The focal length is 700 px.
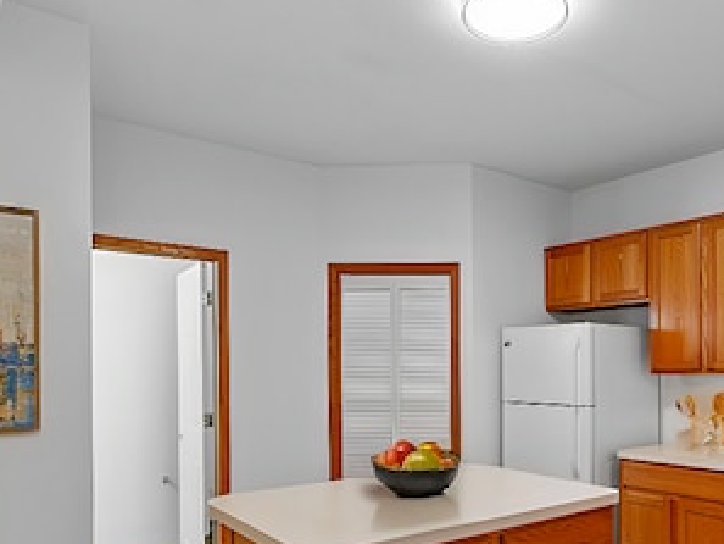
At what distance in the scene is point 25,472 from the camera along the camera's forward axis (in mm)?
2768

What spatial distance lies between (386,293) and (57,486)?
2.23 meters

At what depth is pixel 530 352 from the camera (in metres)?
4.21

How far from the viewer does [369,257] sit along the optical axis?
14.9 ft

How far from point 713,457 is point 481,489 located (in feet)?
5.65

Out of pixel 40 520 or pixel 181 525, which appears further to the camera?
pixel 181 525

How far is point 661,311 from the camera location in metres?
3.93

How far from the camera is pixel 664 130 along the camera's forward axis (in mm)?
3704

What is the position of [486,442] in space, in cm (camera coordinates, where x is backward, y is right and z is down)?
(-436, 81, 111)

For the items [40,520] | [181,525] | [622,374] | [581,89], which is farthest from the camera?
[181,525]

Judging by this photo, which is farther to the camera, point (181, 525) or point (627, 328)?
point (181, 525)

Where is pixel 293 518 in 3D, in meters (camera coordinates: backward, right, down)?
(-2.12, -0.20, 0.75)

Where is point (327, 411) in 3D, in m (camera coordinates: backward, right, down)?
(-4.45, -0.19, 0.88)

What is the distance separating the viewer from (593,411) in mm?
3784

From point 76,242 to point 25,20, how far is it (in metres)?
0.80

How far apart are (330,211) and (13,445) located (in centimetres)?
237

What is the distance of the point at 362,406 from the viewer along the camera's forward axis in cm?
444

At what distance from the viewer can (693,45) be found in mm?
2733

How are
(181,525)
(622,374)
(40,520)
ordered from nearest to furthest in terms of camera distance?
1. (40,520)
2. (622,374)
3. (181,525)

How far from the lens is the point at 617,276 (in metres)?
4.25

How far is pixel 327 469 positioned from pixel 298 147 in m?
1.95

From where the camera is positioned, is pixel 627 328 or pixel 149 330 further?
pixel 149 330

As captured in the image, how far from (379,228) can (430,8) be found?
2030 millimetres
